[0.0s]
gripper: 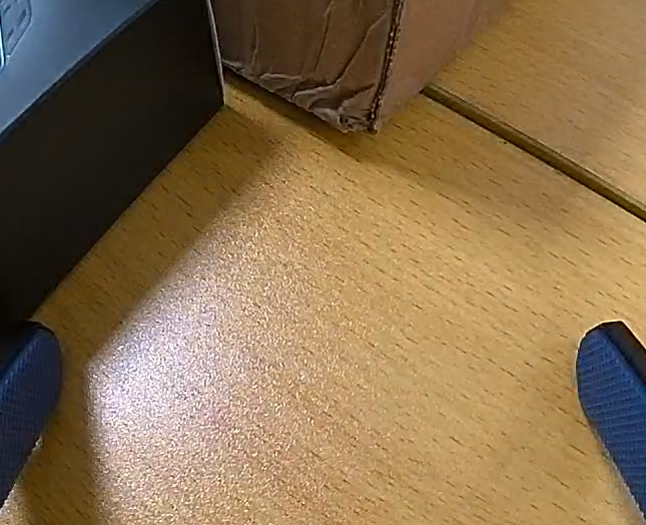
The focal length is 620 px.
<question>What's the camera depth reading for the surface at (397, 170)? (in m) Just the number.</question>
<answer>0.148</answer>
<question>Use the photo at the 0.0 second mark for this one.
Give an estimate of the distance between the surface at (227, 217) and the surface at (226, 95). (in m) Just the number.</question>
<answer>0.038</answer>
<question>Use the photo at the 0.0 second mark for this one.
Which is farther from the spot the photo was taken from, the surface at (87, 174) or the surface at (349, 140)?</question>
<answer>surface at (349, 140)</answer>
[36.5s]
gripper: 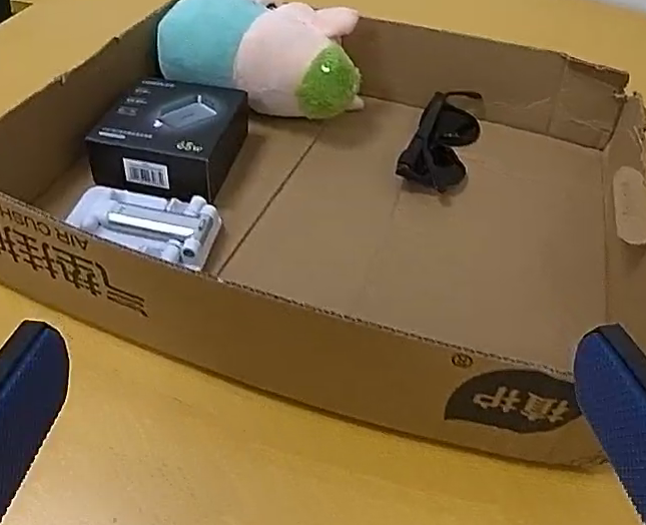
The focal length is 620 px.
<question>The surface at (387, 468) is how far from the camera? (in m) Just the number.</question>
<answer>0.320</answer>
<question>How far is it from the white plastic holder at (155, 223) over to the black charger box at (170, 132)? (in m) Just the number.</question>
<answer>0.077</answer>
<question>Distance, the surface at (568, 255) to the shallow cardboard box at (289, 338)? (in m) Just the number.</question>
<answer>0.237</answer>
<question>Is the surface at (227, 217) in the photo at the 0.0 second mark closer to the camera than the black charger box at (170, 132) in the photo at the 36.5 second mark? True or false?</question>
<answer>true</answer>
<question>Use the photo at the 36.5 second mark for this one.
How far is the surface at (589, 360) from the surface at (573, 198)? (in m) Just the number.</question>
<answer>0.405</answer>
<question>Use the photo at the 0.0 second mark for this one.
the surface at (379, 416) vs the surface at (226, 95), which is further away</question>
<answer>surface at (226, 95)</answer>
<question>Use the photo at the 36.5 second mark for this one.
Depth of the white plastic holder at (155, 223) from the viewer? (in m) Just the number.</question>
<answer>0.396</answer>
